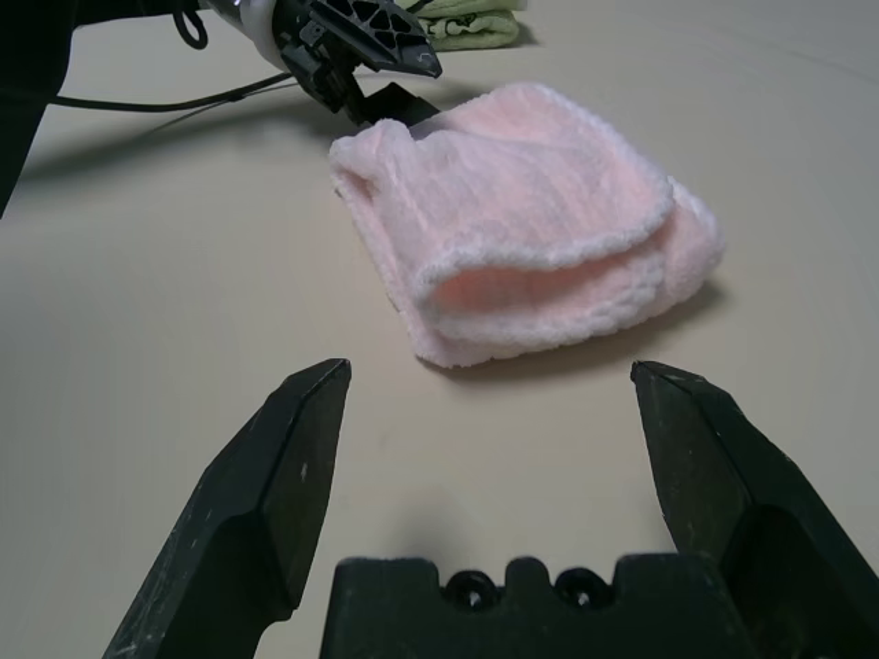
What's the actual width across the towel?
Options: 8.9 inches | 2.9 inches | 5.1 inches | 1.7 inches
5.1 inches

